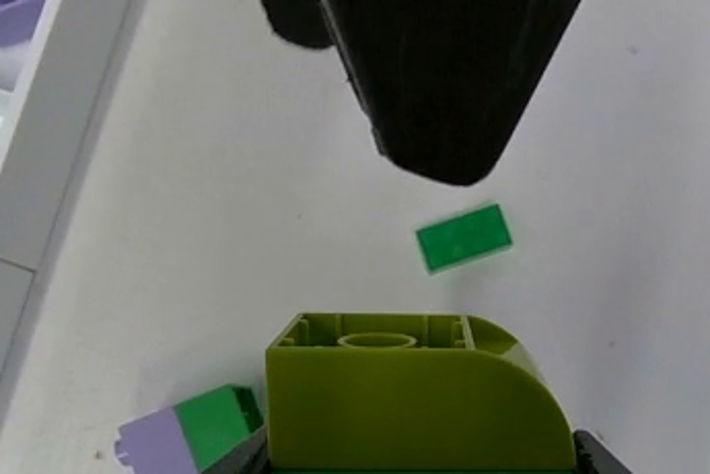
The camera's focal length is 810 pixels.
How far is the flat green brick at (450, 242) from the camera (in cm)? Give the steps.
Actual size ≈ 3.3 cm
Endpoints: (420, 253), (508, 223)
Apparent size = √((508 - 420)² + (253 - 223)²) = 93 px
Distance from the camera = focal length · actual size / apparent size = 810 · 3.3 / 93 = 28.7 cm
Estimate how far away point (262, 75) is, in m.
0.30
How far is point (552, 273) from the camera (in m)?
0.30
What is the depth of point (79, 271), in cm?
28.8
